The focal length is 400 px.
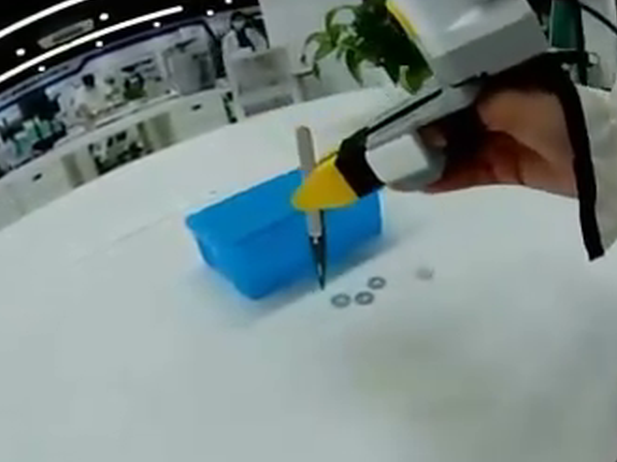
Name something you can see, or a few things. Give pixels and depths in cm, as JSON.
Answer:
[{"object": "tweezers", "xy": [316, 229], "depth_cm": 26.7}, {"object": "washers", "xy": [359, 296], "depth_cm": 31.2}, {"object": "container", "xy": [272, 236], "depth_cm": 32.0}, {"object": "potted plant", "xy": [363, 25], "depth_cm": 68.6}]

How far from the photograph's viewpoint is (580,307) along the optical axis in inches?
9.91

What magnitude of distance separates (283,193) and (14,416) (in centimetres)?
35.9

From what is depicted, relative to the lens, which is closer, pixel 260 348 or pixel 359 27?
pixel 260 348

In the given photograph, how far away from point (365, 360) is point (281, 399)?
0.202 feet

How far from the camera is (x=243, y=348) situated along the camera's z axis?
0.28 meters

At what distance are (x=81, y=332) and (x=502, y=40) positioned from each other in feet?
1.35

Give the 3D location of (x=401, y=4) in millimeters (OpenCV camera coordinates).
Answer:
(48, -117, 174)

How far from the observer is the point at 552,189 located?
0.702 feet

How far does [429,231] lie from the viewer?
0.39 metres

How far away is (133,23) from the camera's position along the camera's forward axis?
457.8cm

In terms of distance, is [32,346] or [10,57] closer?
[32,346]

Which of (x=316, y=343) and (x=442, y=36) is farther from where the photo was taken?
(x=316, y=343)

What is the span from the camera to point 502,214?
0.40 meters

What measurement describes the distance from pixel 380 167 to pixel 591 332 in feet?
0.64

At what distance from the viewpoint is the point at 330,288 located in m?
0.33

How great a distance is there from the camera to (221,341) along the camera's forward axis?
292 millimetres

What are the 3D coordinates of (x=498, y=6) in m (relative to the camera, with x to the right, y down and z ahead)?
(0.094, -0.116, 0.158)
